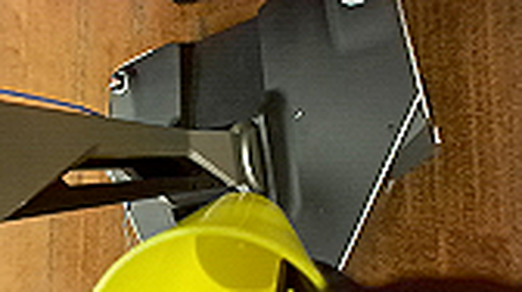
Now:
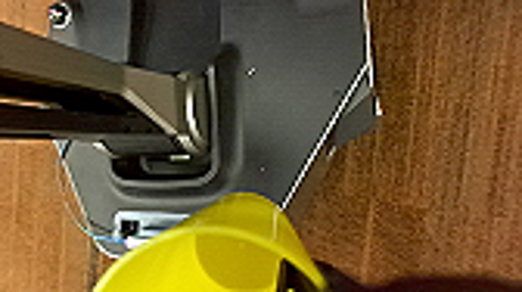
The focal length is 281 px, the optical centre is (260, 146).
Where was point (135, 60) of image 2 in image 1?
[187, 115]
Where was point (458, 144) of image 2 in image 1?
out of view
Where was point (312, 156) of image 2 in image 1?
[373, 195]
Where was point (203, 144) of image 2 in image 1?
[259, 190]
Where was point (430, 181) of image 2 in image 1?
[507, 205]
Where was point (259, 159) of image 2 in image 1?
[317, 201]
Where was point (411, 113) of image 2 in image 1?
[471, 132]
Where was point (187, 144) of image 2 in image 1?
[246, 193]
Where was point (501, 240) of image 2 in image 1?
out of view
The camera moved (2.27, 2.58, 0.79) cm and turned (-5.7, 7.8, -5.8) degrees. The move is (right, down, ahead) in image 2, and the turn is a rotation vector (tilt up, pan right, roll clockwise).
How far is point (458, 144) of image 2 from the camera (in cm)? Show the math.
In image 1: out of view, so can't triangulate
Depth by eye ≈ 61.1 cm
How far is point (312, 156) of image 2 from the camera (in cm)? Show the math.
In image 1: (373, 195)
Lens distortion: small
Without the rotation = (373, 195) rotated by (5.7, -7.8, 5.8) degrees = (326, 174)
Parallax in y = 174 - 156 = 18 px
Pixels from centre = 174 - 146 = 28 px
Depth = (focal length * move down - pixels from centre * move ahead) / parallax = (281 * 2.58 - 28 * 0.79) / 18 = (724.98 - 22.12) / 18 = 702.86 / 18 = 39.0 cm
